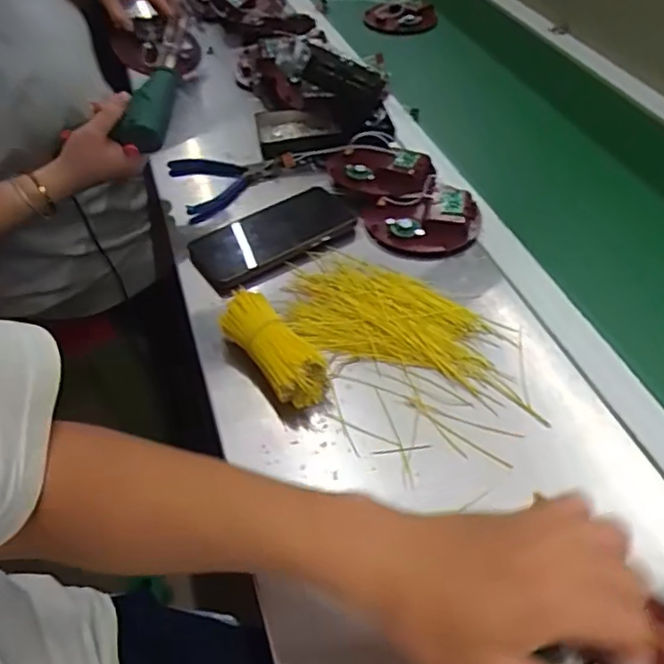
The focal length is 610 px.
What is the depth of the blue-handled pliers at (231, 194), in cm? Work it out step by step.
Edge pixels: (186, 207), (296, 163)
Real size across the view ≈ 14.3 cm
Size in the image = √((296 - 186)² + (207 - 163)²) = 118 px
Depth = focal length × real size / size in the image = 610 × 14.3 / 118 = 73.9 cm
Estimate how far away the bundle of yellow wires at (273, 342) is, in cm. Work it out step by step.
Edge pixels: (227, 302), (323, 398)
Real size across the view ≈ 11.3 cm
Size in the image = √((323 - 227)² + (398 - 302)²) = 136 px
Depth = focal length × real size / size in the image = 610 × 11.3 / 136 = 50.7 cm
